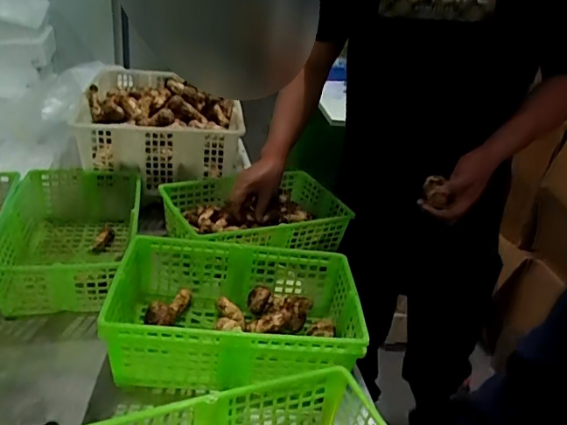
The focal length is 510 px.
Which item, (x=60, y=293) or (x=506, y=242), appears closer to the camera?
(x=60, y=293)

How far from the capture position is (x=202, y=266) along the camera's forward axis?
2.633 feet

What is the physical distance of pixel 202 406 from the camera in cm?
56.3

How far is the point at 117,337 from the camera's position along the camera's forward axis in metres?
0.617

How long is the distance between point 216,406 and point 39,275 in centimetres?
33.4

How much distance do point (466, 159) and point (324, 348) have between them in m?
0.348

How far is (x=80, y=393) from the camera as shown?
26.41 inches

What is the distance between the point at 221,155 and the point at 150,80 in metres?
0.416

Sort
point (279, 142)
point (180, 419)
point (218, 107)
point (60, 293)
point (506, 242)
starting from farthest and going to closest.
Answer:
point (506, 242)
point (218, 107)
point (279, 142)
point (60, 293)
point (180, 419)

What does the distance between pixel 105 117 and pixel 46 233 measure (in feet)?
0.901

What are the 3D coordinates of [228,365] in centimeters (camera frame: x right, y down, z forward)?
(-7.1, 19.8, 65.6)

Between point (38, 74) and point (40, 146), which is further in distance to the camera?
point (38, 74)

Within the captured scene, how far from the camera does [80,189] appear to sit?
0.988 meters

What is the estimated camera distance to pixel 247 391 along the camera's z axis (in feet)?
1.891

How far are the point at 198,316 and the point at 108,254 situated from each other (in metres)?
0.244

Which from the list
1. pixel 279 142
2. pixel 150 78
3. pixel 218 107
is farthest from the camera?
pixel 150 78

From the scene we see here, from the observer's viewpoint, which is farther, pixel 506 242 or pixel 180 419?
pixel 506 242

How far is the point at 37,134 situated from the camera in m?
1.877

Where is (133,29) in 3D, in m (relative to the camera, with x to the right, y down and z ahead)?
(-0.677, -0.827, 2.286)

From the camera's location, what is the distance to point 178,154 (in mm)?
1003

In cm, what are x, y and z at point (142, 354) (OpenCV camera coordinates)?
(-17.7, 17.9, 63.7)

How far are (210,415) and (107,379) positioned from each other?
0.648 ft

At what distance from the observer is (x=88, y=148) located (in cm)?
97.3
